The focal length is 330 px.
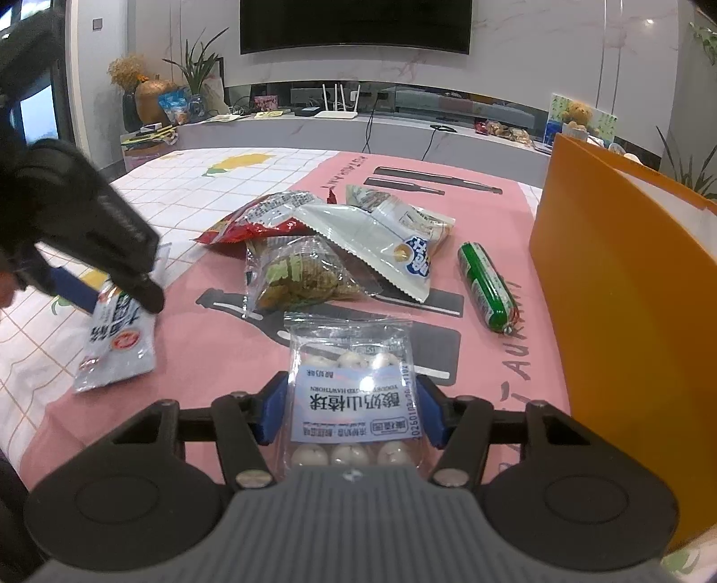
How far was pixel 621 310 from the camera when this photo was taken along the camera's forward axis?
0.12 meters

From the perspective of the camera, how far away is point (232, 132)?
150.0 centimetres

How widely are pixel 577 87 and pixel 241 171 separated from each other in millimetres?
1645

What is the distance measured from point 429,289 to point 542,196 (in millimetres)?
143

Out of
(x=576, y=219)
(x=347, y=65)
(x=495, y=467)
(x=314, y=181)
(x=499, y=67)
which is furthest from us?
(x=347, y=65)

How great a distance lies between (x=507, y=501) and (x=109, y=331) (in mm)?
224

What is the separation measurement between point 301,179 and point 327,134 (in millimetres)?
1180

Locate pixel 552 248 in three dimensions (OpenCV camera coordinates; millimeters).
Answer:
(151, -40, 220)

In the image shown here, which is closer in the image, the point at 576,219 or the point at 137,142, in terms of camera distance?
the point at 576,219

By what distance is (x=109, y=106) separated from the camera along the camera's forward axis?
1.57 m

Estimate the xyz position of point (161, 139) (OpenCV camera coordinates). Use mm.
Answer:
(-1058, -889, 1471)

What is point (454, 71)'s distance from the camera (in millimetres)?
1269

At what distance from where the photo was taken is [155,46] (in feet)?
4.63

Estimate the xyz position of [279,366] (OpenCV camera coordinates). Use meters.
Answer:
(-0.039, 0.035, 0.174)

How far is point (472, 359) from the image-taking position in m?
0.18

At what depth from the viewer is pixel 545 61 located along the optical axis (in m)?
1.08

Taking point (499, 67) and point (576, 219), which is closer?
point (576, 219)

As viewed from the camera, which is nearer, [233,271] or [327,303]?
[327,303]

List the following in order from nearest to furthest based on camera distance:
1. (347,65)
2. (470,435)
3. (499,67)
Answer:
(470,435) < (499,67) < (347,65)

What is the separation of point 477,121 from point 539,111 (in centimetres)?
33.5

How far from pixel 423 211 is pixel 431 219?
0.02 meters

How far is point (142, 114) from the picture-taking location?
1520 mm

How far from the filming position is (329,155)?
1.616 feet
